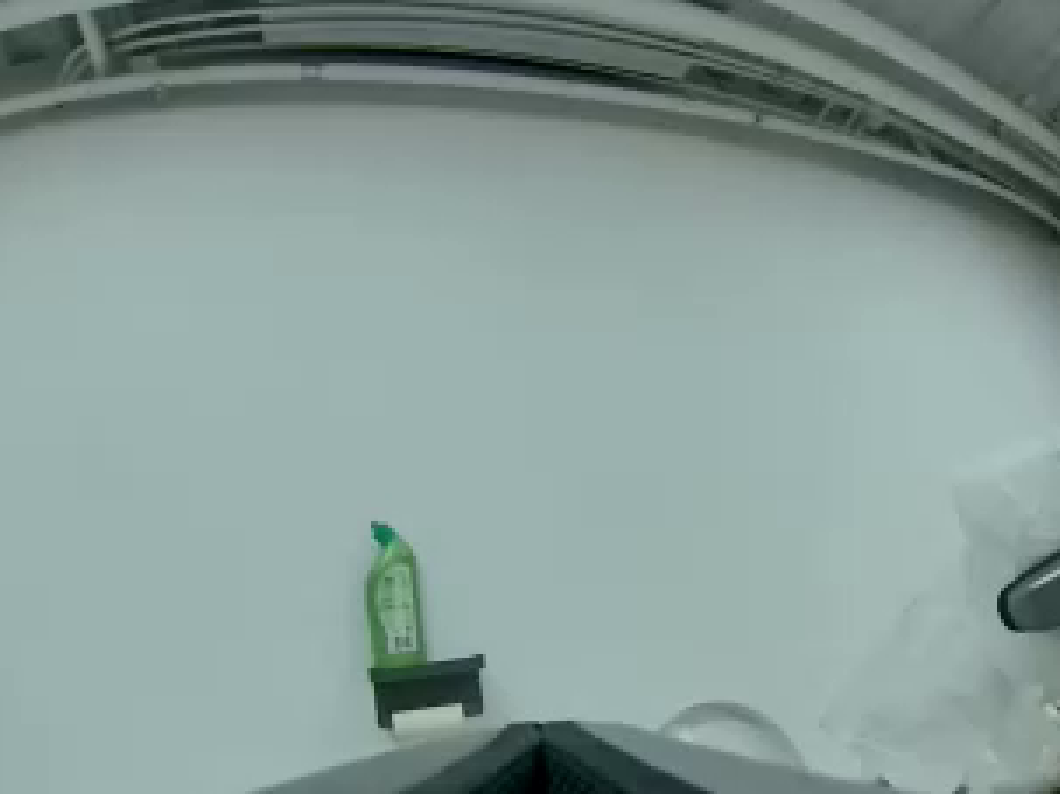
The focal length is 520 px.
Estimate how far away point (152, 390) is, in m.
0.851
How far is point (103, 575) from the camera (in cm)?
73.6
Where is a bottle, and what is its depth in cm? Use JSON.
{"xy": [397, 592], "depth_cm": 80.3}
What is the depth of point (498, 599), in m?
0.878
